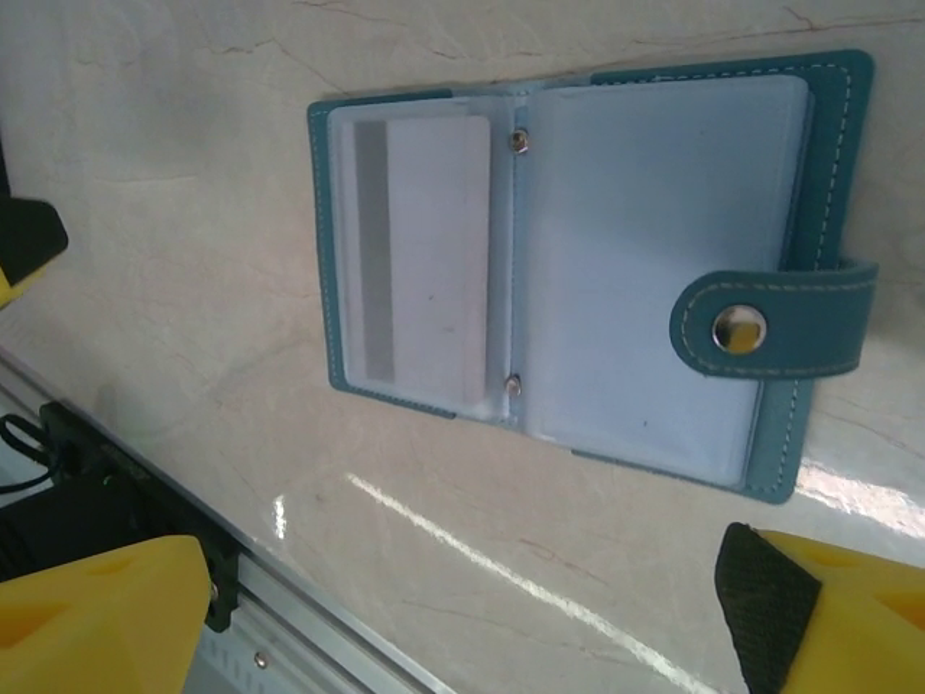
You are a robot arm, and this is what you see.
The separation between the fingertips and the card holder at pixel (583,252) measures 8.8 centimetres.
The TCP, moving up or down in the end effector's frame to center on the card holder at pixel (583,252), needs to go 2.9 centimetres up.
